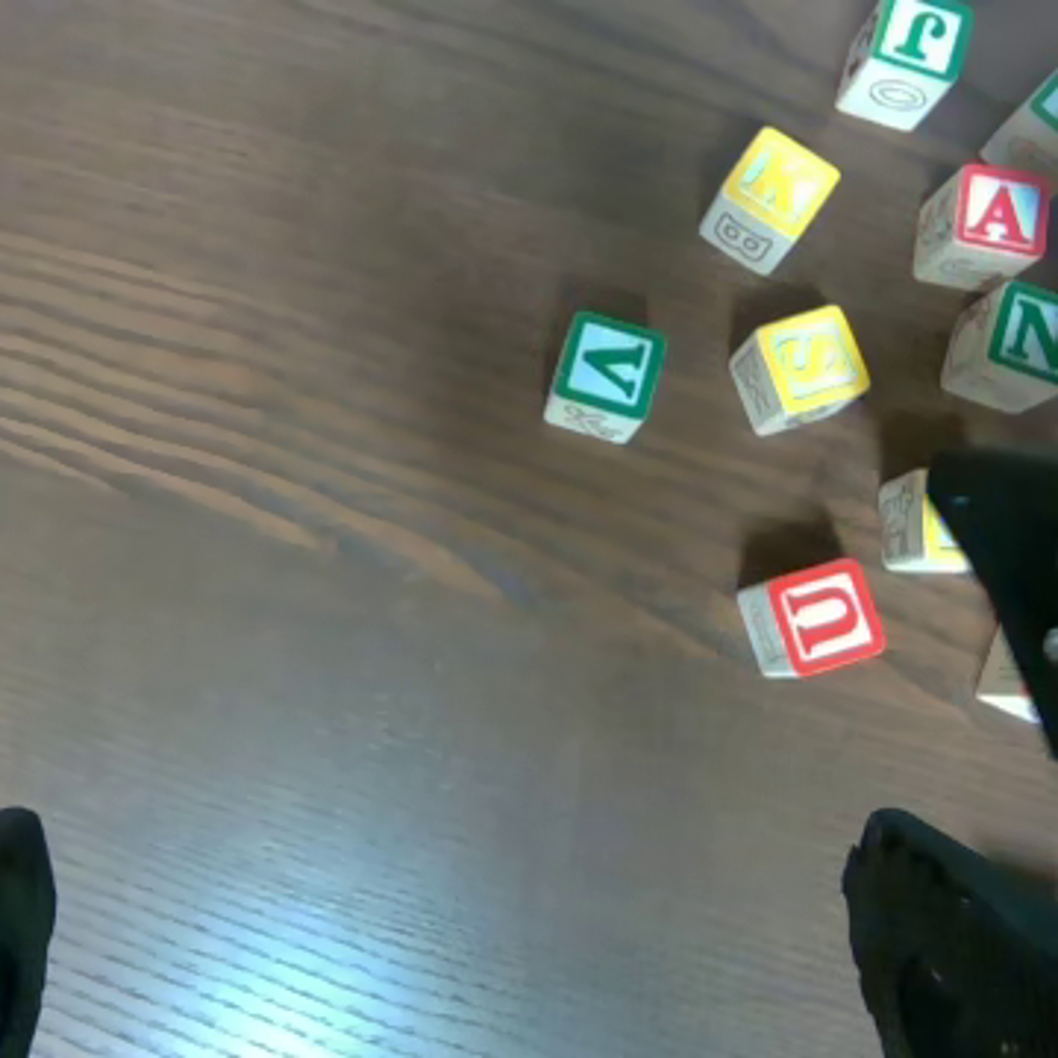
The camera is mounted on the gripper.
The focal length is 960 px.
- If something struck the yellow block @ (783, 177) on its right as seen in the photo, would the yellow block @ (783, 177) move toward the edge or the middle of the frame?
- The middle
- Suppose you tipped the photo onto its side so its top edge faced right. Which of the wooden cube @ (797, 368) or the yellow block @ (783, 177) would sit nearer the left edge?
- The wooden cube
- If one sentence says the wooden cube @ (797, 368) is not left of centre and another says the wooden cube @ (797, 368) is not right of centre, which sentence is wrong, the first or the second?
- The second
